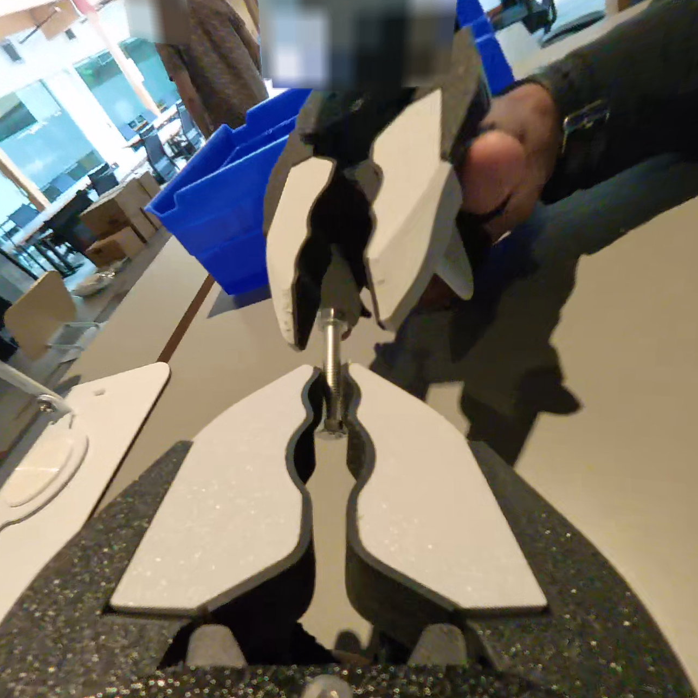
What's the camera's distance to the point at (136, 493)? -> 7.8 cm
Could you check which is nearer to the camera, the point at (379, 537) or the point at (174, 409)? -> the point at (379, 537)
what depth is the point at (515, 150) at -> 19.7 cm
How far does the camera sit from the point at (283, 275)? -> 16.4 cm
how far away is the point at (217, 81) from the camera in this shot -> 189.8 cm
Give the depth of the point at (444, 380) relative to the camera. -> 23.4 cm
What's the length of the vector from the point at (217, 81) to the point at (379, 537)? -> 219.0 cm
